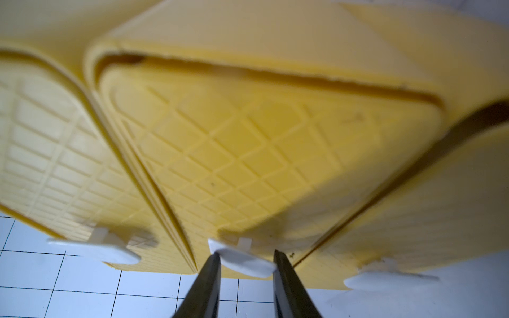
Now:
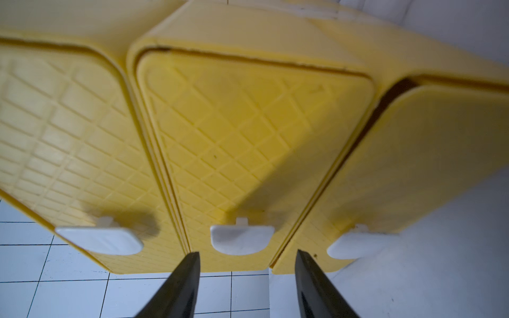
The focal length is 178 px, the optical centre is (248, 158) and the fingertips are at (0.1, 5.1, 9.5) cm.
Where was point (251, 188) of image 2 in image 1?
[256, 215]
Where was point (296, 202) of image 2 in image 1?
[310, 232]
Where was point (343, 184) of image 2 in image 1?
[374, 220]
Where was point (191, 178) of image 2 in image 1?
[187, 201]
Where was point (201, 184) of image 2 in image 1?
[199, 207]
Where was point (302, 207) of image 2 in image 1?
[317, 237]
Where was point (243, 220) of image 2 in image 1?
[247, 241]
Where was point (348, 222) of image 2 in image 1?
[373, 255]
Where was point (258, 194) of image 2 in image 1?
[264, 223]
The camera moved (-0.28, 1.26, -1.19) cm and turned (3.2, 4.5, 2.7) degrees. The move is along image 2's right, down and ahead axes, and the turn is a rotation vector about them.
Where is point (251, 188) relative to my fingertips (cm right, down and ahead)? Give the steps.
In image 1: (256, 215)
Lens distortion: small
Corrected for the turn = (256, 215) rotated by (-3.2, -4.5, -2.7) degrees = (245, 226)
Disparity in y = 226 − 188 = 38 px
Pixels from centre = 226 − 158 = 68 px
Depth = (focal length × move down − pixels from centre × move ahead) ÷ disparity = (178 × 1.26 − 68 × (-1.19)) ÷ 38 = (224.28 − (-80.92)) ÷ 38 = 305.2 ÷ 38 = 8.0 cm
Right of the camera ≈ 0.1 cm
Down from the camera ≈ 1.2 cm
Offset = (right, down, depth) − fingertips = (0.1, 1.2, 8.0) − (0.1, 5.1, 9.5) = (0.0, -3.9, -1.5) cm
Would the fingertips close on that exact spot? no
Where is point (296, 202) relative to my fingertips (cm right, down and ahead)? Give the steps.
In image 1: (310, 232)
Lens distortion: small
Corrected for the turn = (310, 232) rotated by (-3.2, -4.5, -2.7) degrees = (300, 239)
Disparity in y = 239 − 202 = 37 px
Pixels from centre = 239 − 158 = 81 px
Depth = (focal length × move down − pixels from centre × move ahead) ÷ disparity = (178 × 1.26 − 81 × (-1.19)) ÷ 37 = (224.28 − (-96.39)) ÷ 37 = 320.67 ÷ 37 = 8.7 cm
Right of the camera = (x − centre x) × depth ÷ focal length = (296 − 248) × 8.7 ÷ 178 = 2.3 cm
Down from the camera = (y − centre y) × depth ÷ focal length = (202 − 158) × 8.7 ÷ 178 = 2.2 cm
Offset = (right, down, depth) − fingertips = (2.3, 2.2, 8.7) − (0.1, 5.1, 9.5) = (2.2, -2.9, -0.8) cm
Would the fingertips close on that exact spot? no
